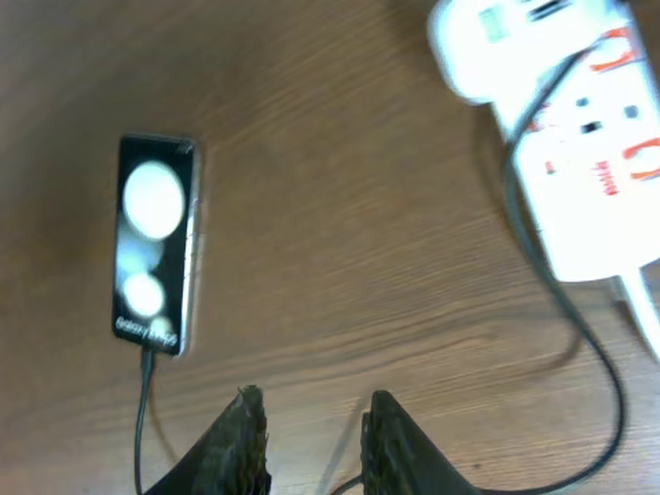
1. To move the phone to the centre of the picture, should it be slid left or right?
right
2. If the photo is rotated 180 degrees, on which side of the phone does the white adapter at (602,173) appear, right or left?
left
